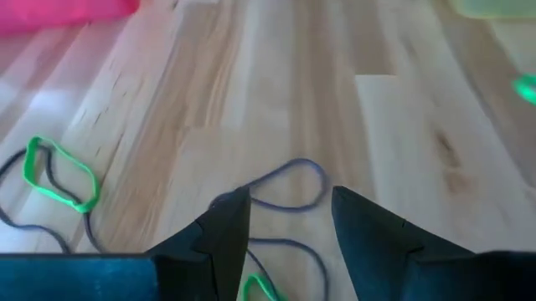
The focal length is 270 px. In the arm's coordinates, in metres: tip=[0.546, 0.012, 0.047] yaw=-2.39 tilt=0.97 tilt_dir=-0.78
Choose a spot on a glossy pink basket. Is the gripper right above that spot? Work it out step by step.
Glossy pink basket: pixel (27, 15)
Spot straight below the gripper: (293, 240)
Offset right in the image ≈ -0.248 m
Offset up in the image ≈ 0.211 m
Image right, in the arm's axes = (cos(yaw), sin(yaw)) = (cos(-2.39), sin(-2.39)) = (-0.731, -0.683)
Image up, in the arm's axes = (-sin(yaw), cos(yaw)) = (0.683, -0.731)
Move = offset right · image right + offset up · image up = -0.248 · (-0.731, -0.683) + 0.211 · (0.683, -0.731) = (0.325, 0.015) m
New position = tip + move = (0.546, 0.012) + (0.325, 0.015) = (0.871, 0.027) m
Distance to move = √(0.325² + 0.015²) = 0.325 m
Lined up (within 0.02 m)? 0.325 ≥ 0.02, so no
